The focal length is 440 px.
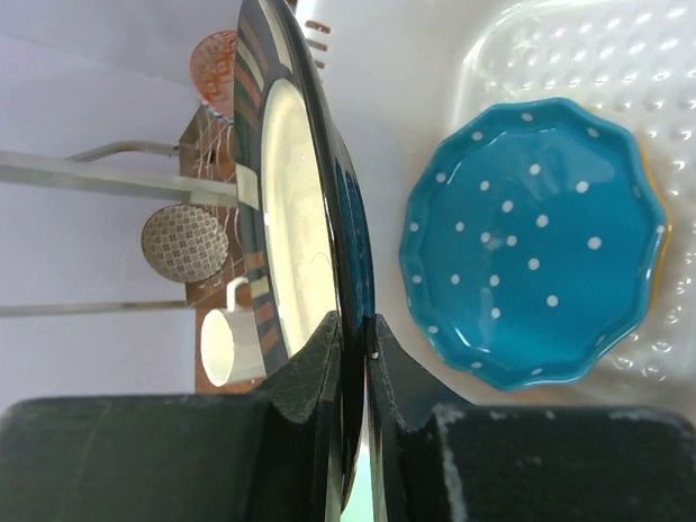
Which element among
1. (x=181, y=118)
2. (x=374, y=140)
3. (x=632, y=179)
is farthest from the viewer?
(x=181, y=118)

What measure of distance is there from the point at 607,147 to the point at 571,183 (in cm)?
2.9

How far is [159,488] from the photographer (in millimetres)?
30

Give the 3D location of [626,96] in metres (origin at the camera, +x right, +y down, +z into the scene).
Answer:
(0.181, -0.107, 0.280)

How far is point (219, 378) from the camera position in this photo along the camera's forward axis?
48.0 centimetres

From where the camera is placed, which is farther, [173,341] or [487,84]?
[173,341]

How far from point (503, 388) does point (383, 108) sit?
0.224 metres

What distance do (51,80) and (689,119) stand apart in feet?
2.632

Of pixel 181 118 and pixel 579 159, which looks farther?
pixel 181 118

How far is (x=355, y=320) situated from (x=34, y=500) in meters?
0.094

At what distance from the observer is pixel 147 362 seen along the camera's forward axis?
2.624ft

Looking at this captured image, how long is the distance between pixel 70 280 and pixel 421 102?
0.644m

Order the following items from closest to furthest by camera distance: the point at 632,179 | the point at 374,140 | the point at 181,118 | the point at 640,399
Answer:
the point at 632,179 < the point at 640,399 < the point at 374,140 < the point at 181,118

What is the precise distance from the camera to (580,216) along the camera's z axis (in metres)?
0.271

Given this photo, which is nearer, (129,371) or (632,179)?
(632,179)

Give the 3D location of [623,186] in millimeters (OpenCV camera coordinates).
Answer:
(159, -43, 249)

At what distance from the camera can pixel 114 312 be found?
0.637m

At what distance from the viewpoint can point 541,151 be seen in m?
0.294

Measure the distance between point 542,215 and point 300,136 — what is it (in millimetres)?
178

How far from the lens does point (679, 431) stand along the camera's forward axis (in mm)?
32

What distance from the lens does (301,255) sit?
9.03 inches

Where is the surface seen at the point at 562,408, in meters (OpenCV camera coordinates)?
(0.017, 0.011, 0.033)

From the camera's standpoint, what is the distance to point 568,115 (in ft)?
0.896
